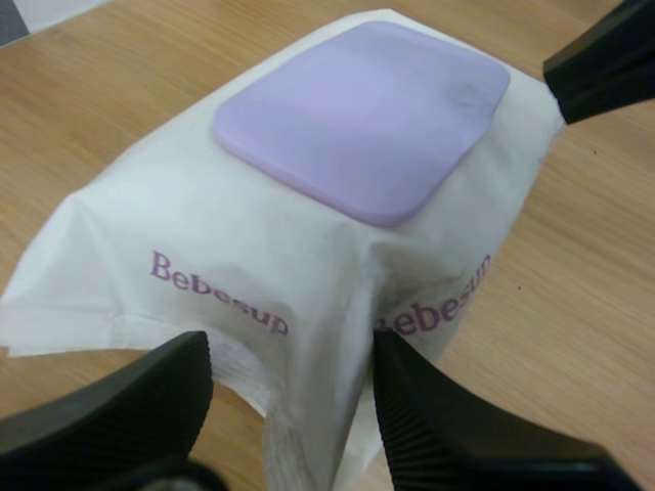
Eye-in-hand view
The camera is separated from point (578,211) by 238 millimetres.
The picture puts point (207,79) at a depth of 236 millimetres.
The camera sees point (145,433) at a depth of 80 millimetres.
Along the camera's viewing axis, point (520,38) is 332 millimetres out.
